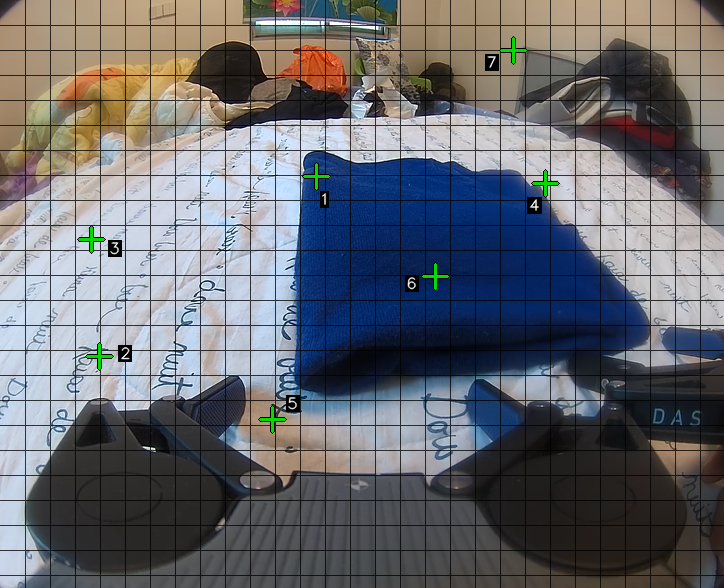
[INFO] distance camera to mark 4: 392mm.
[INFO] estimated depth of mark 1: 251mm.
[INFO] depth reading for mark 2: 156mm.
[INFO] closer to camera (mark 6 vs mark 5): Mark 5.
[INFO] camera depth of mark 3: 264mm.
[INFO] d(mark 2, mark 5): 119mm.
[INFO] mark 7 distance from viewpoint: 1787mm.
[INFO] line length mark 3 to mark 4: 559mm.
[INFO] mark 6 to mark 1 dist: 137mm.
